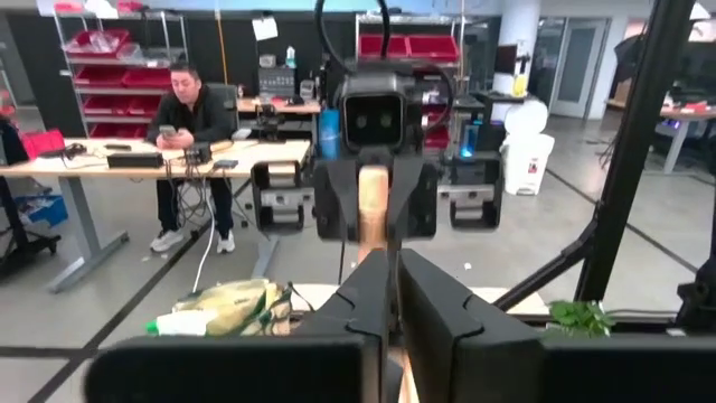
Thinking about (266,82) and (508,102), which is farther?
(266,82)

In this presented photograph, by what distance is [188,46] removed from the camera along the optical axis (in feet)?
14.67

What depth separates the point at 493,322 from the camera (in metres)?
0.06

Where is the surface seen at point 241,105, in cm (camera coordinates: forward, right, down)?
(414.6, -137.7, -113.6)

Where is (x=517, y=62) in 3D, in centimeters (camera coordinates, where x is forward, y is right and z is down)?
(355.4, 154.6, -140.9)

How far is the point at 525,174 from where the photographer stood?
366.0cm

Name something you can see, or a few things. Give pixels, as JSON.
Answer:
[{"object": "person", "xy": [189, 123]}]

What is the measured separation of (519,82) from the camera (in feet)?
11.84

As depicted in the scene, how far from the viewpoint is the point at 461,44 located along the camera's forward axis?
4363 mm

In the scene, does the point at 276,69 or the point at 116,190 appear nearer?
the point at 116,190

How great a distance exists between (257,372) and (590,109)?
665.3 cm

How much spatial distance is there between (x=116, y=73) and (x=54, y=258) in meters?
2.75

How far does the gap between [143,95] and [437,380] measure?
523.1 centimetres

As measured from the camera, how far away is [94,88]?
4.27 metres

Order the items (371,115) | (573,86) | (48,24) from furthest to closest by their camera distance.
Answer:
(573,86)
(48,24)
(371,115)

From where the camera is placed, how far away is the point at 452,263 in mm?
2589

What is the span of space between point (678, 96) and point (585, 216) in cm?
293.4

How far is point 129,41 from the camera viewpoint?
14.044 feet
